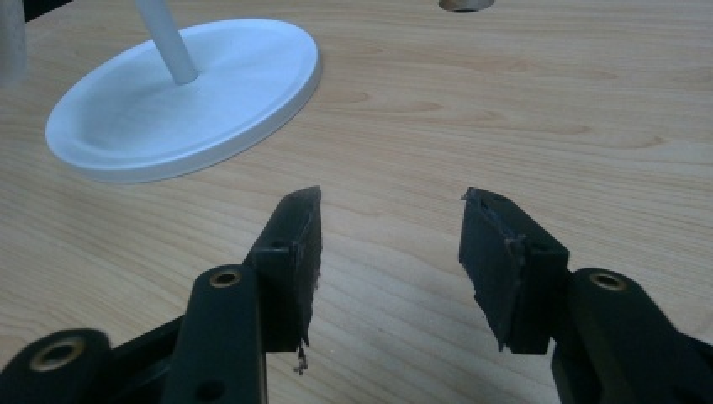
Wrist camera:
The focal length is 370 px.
**distance camera pixel (x=143, y=111)**
263 millimeters

**Looking at this photo, what's the depth of pixel (x=222, y=260)?**
177 millimeters

**Work out which of pixel (x=269, y=288) and pixel (x=105, y=231) is closer to the camera.**
pixel (x=269, y=288)

**distance from camera to pixel (x=367, y=159)?**
210 millimeters

